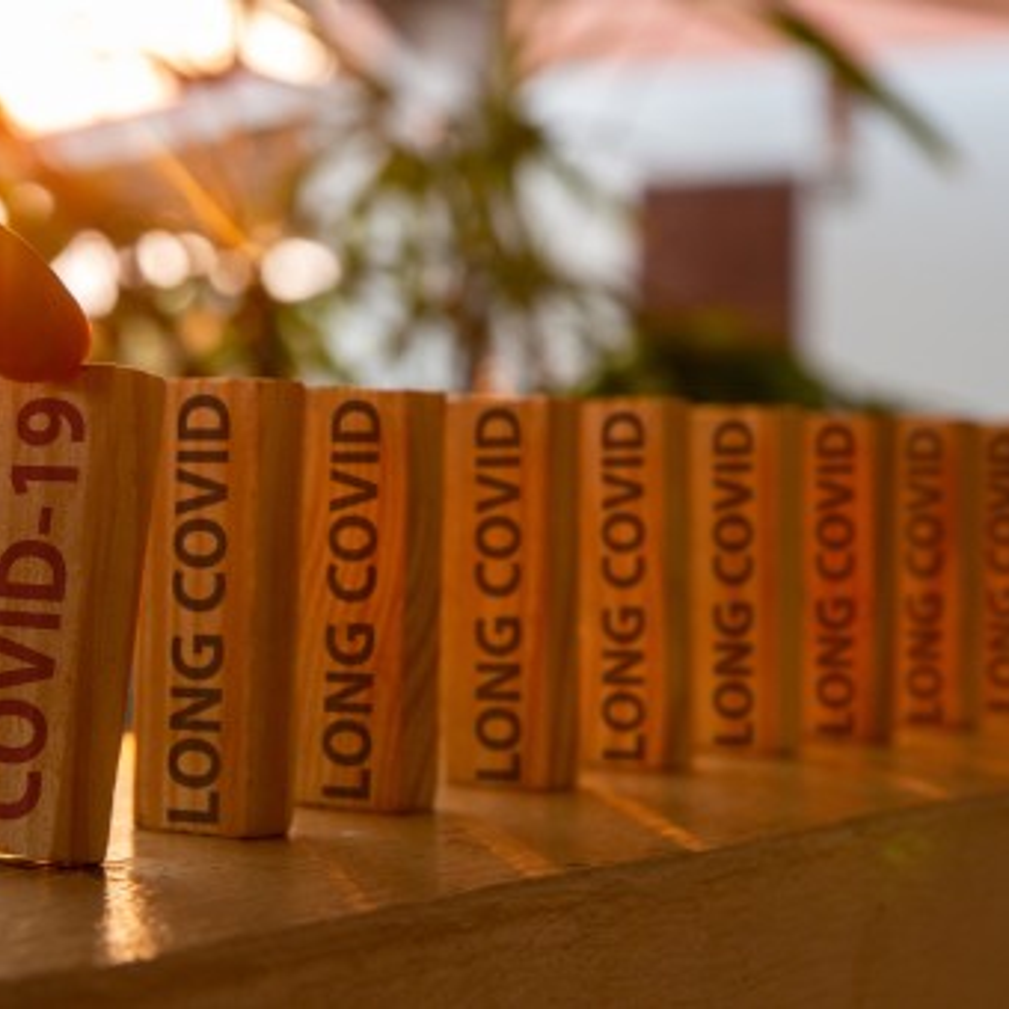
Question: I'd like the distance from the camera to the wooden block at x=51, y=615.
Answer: 471mm

